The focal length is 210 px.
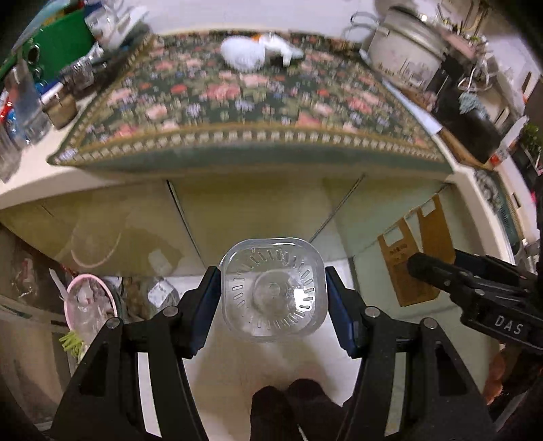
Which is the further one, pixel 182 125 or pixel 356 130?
pixel 356 130

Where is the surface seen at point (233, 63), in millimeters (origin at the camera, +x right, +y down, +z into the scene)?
(-72, -296, 312)

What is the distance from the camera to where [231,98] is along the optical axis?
27.8cm

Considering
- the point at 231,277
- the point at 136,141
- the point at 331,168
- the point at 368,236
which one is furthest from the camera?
the point at 368,236

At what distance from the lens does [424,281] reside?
0.112 m

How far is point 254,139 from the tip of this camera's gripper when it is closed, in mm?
171

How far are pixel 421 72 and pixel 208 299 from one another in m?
0.750

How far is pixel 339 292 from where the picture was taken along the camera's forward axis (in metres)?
0.085

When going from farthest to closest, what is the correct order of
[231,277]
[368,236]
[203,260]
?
1. [368,236]
2. [203,260]
3. [231,277]

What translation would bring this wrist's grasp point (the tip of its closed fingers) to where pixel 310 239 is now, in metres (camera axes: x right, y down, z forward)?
(0.116, 0.029, 0.494)

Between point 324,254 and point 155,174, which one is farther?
point 324,254

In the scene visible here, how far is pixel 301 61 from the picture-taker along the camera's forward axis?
424 mm

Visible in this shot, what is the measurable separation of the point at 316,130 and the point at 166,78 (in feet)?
1.010

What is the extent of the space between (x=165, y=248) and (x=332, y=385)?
941mm

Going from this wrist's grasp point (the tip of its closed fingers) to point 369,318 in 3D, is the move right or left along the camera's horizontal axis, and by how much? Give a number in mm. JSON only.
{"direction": "right", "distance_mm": 38}

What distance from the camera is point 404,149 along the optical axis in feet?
0.989

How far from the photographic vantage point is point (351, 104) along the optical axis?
33.6 cm

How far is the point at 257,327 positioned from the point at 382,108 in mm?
481

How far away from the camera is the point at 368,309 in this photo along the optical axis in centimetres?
7.3

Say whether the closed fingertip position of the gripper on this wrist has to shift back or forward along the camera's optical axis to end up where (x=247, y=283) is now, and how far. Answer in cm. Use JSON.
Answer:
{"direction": "back", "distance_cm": 3.3}

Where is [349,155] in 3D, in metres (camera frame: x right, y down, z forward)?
(0.108, -0.087, 0.267)

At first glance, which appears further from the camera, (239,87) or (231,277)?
(239,87)

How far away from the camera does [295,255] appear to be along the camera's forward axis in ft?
0.339

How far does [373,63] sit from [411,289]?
0.691 m

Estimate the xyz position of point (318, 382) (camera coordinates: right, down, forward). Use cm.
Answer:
(21.7, 75.9, 72.9)

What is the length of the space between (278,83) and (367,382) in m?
0.413

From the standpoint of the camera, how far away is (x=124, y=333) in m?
0.056
